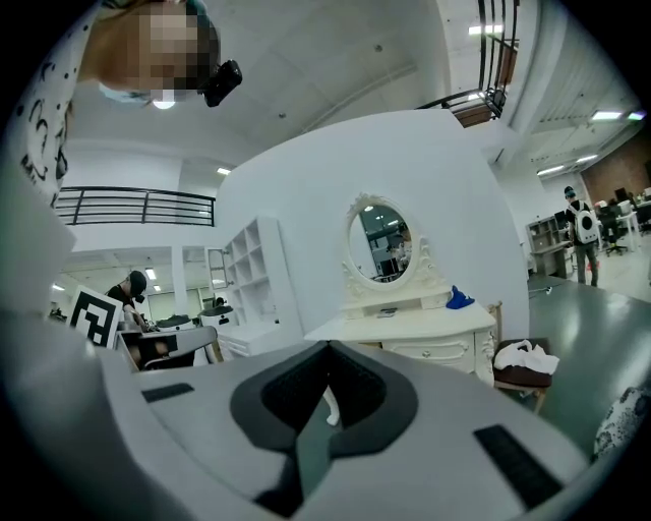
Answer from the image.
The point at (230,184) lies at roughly 253 cm from the camera.
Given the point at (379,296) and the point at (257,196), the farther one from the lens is the point at (257,196).
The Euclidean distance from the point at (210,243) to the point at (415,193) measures 369 cm.
